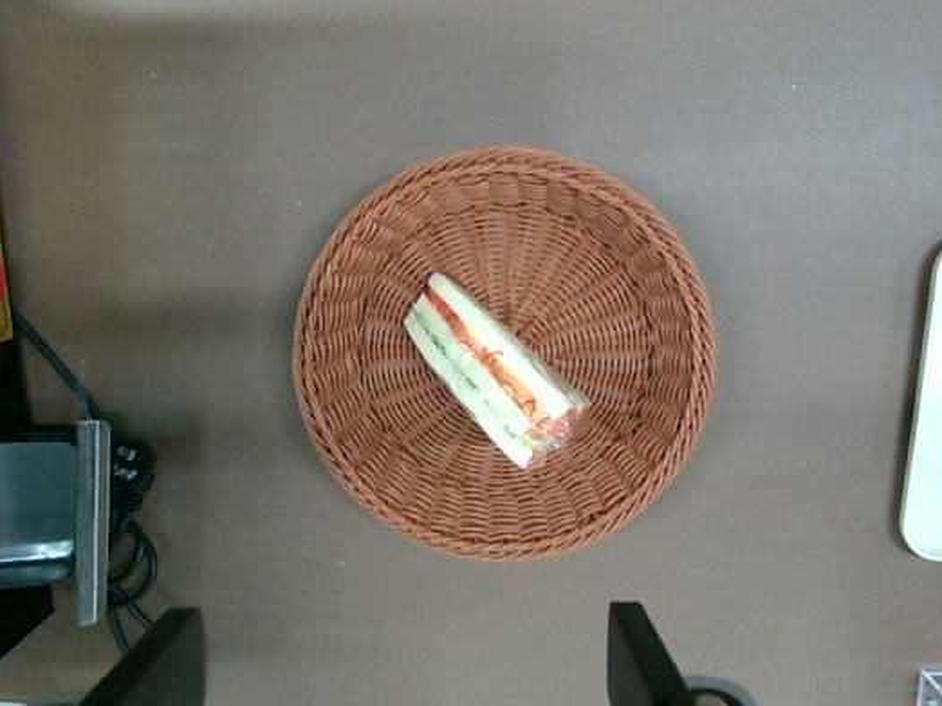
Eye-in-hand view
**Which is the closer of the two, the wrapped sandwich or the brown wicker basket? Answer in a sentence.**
Looking at the wrapped sandwich and the brown wicker basket, what sits nearer the lens is the wrapped sandwich.

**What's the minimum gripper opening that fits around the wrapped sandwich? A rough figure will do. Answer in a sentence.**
To grasp the wrapped sandwich, the gripper must open about 5 cm.

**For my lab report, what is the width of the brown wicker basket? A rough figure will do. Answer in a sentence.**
The width across the brown wicker basket works out to 29 cm.

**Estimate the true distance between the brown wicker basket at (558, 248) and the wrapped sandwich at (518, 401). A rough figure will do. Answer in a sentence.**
A string stretched from the brown wicker basket at (558, 248) to the wrapped sandwich at (518, 401) would measure 14 cm.

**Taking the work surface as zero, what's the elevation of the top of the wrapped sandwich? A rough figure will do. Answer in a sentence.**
Measured up from the work surface, the highest point of the wrapped sandwich is at 13 cm.

